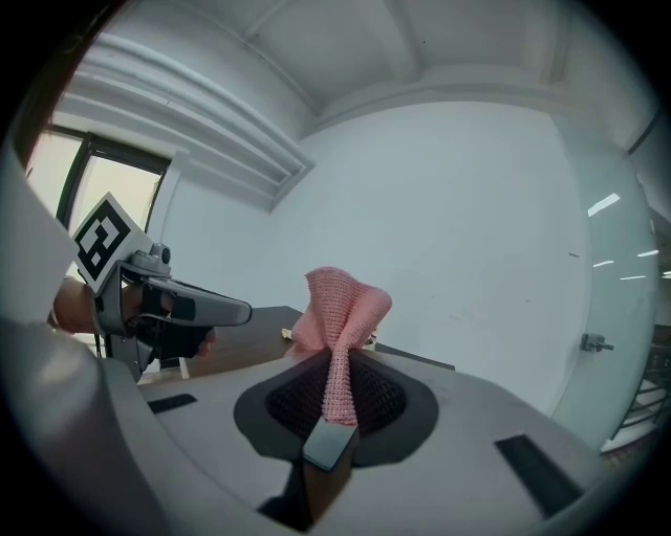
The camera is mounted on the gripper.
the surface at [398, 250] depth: 0.896 m.
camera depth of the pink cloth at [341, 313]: 0.119 m.
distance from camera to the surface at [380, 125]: 1.081 m.
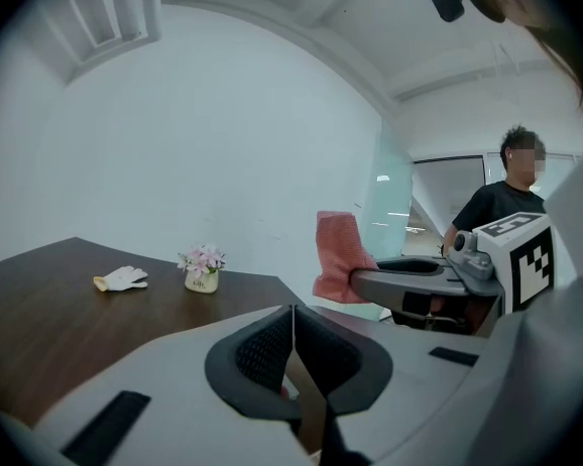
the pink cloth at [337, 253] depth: 0.137 m.
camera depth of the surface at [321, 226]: 0.136 m.
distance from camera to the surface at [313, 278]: 1.122 m.
